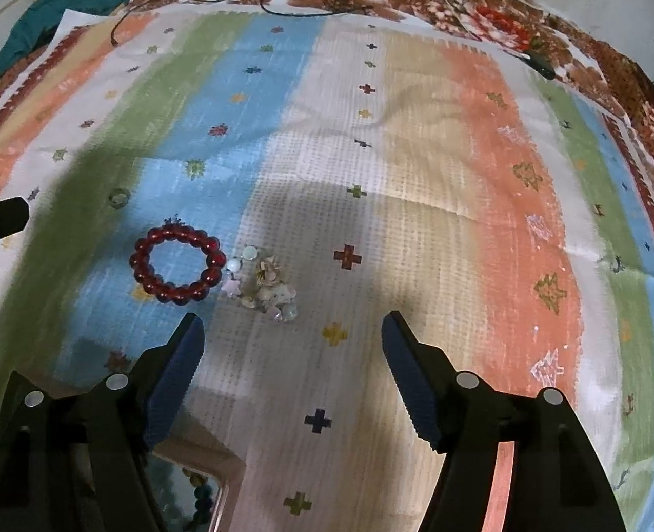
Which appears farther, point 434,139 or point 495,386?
point 434,139

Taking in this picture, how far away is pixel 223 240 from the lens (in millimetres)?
230

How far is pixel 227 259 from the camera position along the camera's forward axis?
0.223 m

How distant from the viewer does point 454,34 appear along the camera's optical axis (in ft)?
1.457

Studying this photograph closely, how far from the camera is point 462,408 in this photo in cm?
7.2

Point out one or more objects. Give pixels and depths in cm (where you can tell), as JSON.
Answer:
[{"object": "metal box", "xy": [189, 507]}, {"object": "red bead bracelet", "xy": [178, 263]}, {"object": "pale shell-and-bead bracelet", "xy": [265, 289]}, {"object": "striped cloth", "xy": [427, 163], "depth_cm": 27.7}, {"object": "small clear ring", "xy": [118, 197]}]

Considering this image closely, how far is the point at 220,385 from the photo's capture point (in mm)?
187

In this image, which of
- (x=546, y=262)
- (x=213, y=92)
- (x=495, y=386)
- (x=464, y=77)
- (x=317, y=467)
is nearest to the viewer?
(x=317, y=467)

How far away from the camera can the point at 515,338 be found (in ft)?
0.709

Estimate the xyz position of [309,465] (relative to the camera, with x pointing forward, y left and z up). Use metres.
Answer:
(0.168, 0.008, -0.124)

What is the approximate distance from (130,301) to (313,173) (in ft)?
0.595

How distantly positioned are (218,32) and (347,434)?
54.4 cm

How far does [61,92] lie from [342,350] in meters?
0.543

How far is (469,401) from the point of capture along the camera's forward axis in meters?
0.073

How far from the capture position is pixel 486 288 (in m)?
0.230

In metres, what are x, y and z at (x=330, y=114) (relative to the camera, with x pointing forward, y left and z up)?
(0.298, -0.005, 0.155)

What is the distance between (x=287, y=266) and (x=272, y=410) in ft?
0.330
